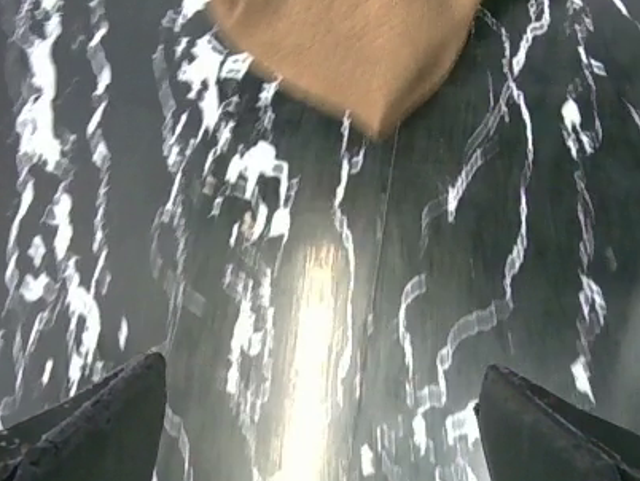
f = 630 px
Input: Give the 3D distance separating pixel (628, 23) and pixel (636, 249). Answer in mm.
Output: Looks like 86 mm.
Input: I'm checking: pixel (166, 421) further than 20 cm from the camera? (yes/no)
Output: Yes
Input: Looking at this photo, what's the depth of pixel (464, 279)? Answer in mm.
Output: Roughly 266 mm.
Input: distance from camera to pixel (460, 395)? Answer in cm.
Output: 26.9 cm from the camera.
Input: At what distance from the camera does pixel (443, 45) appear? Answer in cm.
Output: Maybe 24.3 cm.
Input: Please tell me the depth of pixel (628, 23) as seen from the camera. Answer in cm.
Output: That's 24.1 cm.
